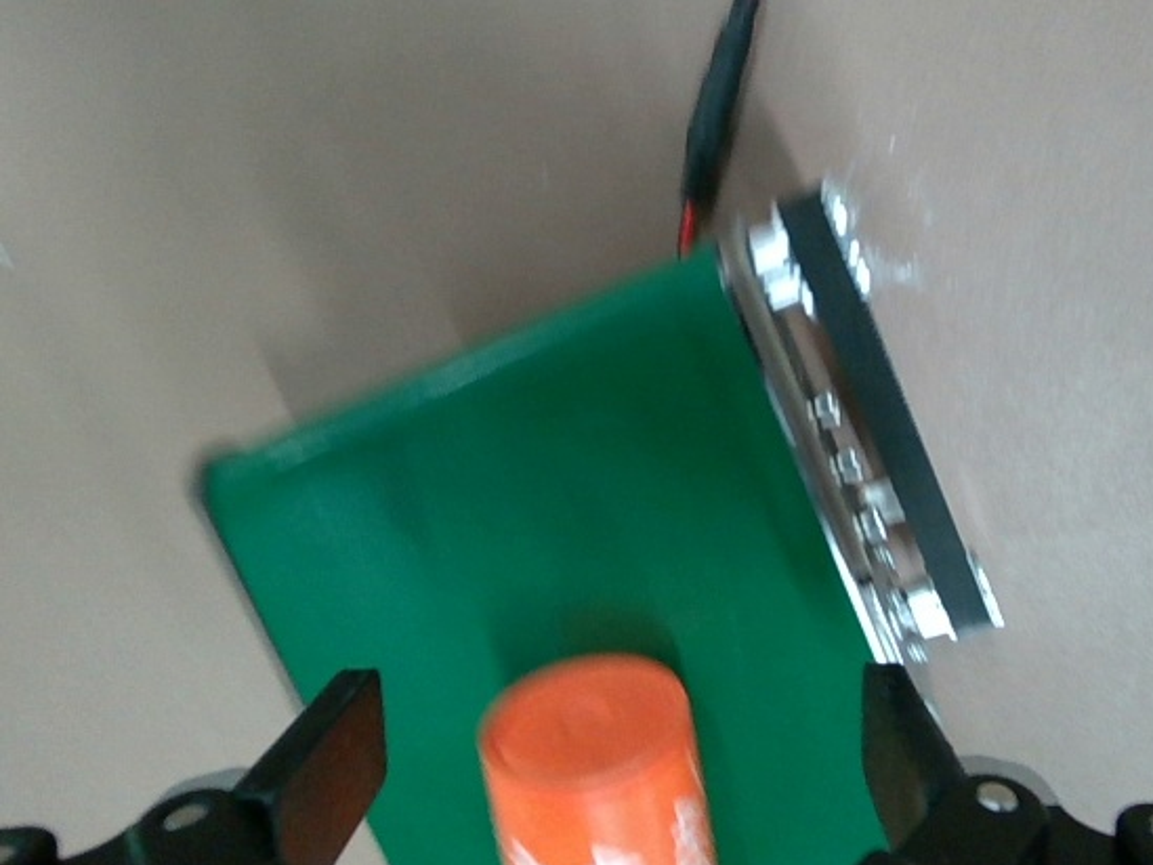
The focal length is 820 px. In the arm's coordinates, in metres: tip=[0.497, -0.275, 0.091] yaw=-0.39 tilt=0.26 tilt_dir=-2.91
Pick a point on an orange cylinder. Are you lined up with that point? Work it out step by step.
Orange cylinder: pixel (593, 758)
Spot straight below the gripper: (662, 607)
Gap right in the image: about -0.008 m
Gap up in the image: about -0.018 m
Image right, in the arm's axes = (cos(yaw), sin(yaw)) = (cos(-0.39), sin(-0.39)) = (0.925, -0.380)
Image up, in the arm's axes = (-sin(yaw), cos(yaw)) = (0.380, 0.925)
Move = gap right * image right + gap up * image up = -0.008 * (0.925, -0.380) + (-0.018) * (0.380, 0.925) = (-0.014, -0.014) m
Target = tip + move = (0.497, -0.275) + (-0.014, -0.014) = (0.483, -0.289) m
Length of the move = sqrt((-0.014)^2 + (-0.014)^2) = 0.01980 m
Lined up (within 0.02 m)? 0.01980 < 0.02, so yes
